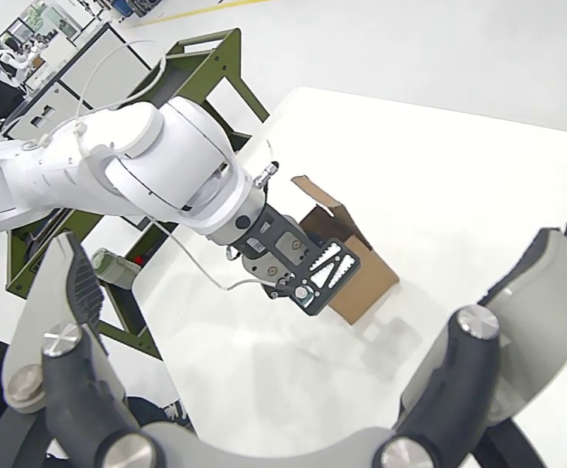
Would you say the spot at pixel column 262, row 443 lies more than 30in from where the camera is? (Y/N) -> N
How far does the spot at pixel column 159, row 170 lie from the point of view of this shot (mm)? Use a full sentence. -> The spot at pixel column 159, row 170 appears at a camera distance of 308mm.
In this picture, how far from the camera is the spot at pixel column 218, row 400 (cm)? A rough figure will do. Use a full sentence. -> Measured from the camera, the spot at pixel column 218, row 400 is 54cm away.
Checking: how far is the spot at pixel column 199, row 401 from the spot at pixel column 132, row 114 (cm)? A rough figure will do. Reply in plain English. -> Straight-line distance, the spot at pixel column 199, row 401 to the spot at pixel column 132, row 114: 43cm.
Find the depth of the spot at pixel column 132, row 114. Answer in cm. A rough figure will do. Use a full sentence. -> The range from the camera to the spot at pixel column 132, row 114 is 30cm.
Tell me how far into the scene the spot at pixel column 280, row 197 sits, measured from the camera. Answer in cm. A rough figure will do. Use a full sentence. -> The z-distance from the camera to the spot at pixel column 280, row 197 is 67cm.
